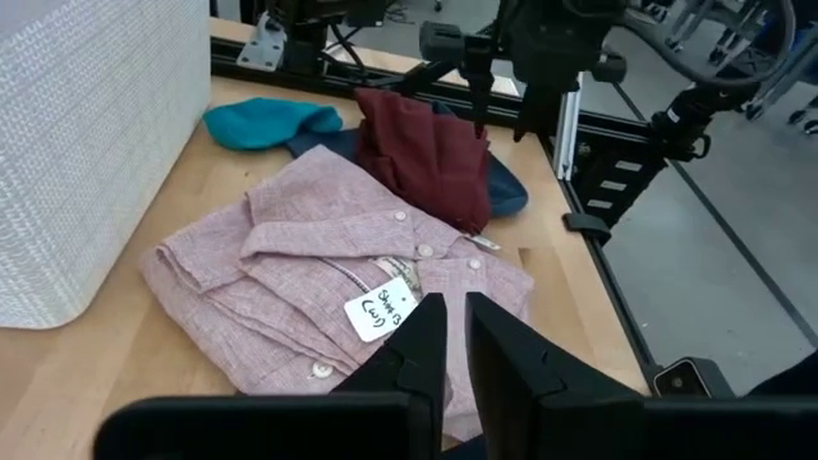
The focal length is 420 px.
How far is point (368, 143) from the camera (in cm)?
48.4
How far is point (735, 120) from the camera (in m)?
3.485
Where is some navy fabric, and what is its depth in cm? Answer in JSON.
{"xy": [506, 191], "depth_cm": 49.4}
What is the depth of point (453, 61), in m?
0.343
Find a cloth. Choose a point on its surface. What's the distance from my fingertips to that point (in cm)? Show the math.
Where the fingertips would meet: at (450, 306), depth: about 11.0 cm
Cloth: at (251, 125), depth: about 46.5 cm
Ahead = object depth - fingertip depth = 46.5 - 11.0 = 35.5 cm
Right of the fingertips: about -19.2 cm
Down from the fingertips: about -14.1 cm
Distance = sqrt(ahead^2 + right^2 + down^2) = sqrt(35.5^2 + (-19.2)^2 + (-14.1)^2) = 42.8 cm
